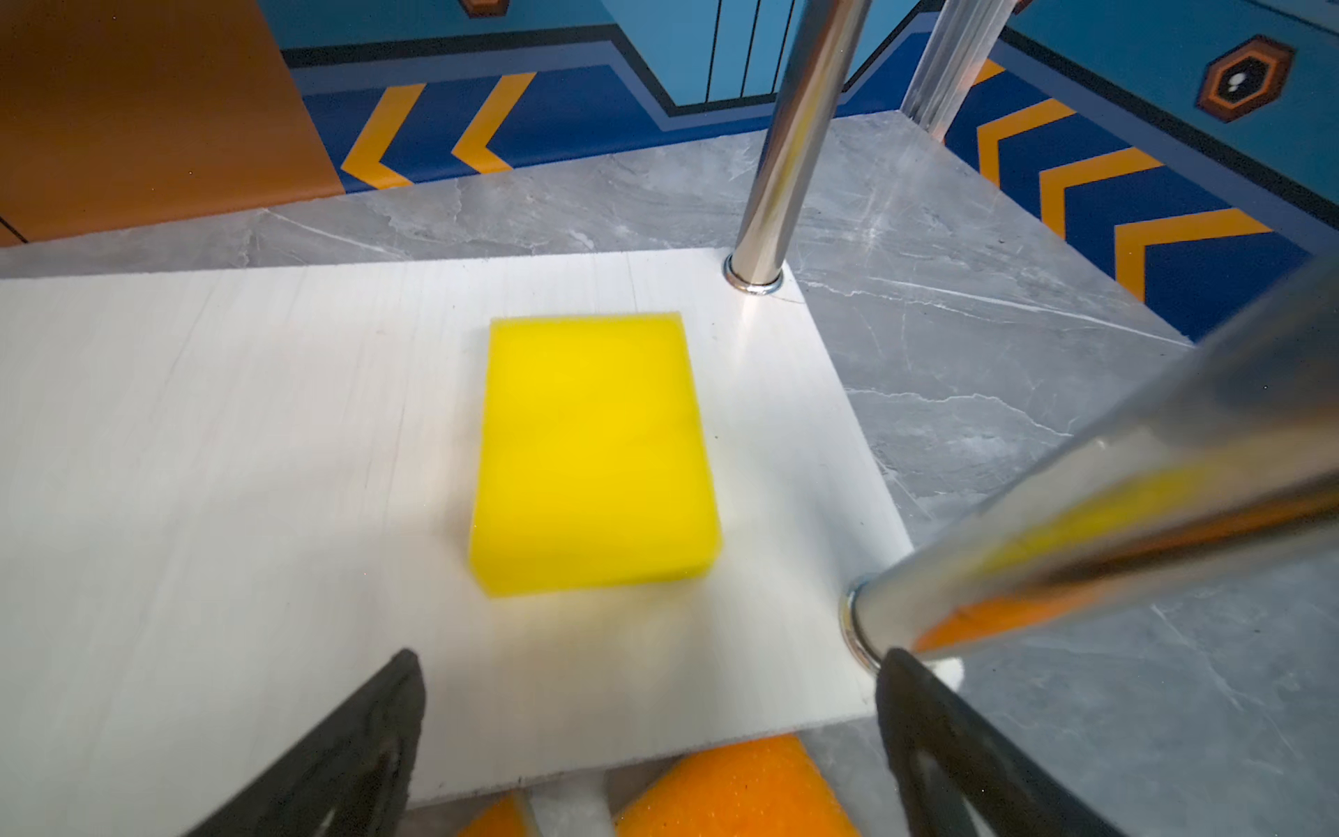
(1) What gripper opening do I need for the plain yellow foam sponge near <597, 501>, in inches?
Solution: 2.6
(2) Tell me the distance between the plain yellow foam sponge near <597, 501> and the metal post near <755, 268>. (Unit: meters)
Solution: 0.140
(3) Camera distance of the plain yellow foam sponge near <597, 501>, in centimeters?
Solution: 13.4
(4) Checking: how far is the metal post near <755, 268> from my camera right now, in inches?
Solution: 8.8
